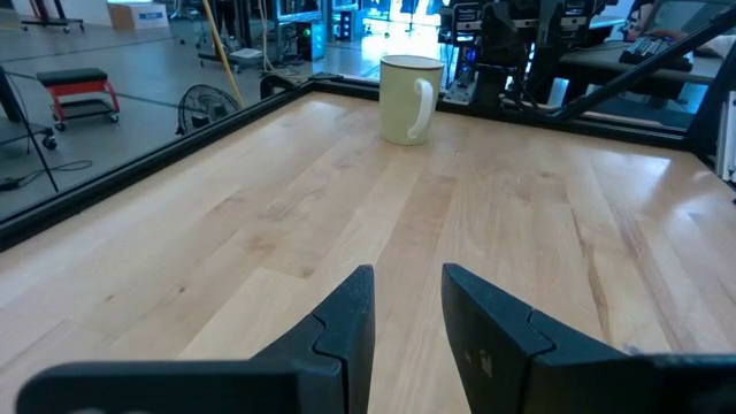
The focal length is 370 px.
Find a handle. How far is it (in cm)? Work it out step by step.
Pixel: (426, 105)
Endpoints: (417, 136), (425, 80)
Size in pixels = sqrt((425 - 417)^2 + (136 - 80)^2) = 57 px
Real size: about 8.2 cm
Depth = focal length * real size / size in pixels = 370 * 8.2 / 57 = 53.2 cm
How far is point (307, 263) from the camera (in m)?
0.33
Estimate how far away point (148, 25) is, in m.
4.93
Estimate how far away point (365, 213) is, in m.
0.41
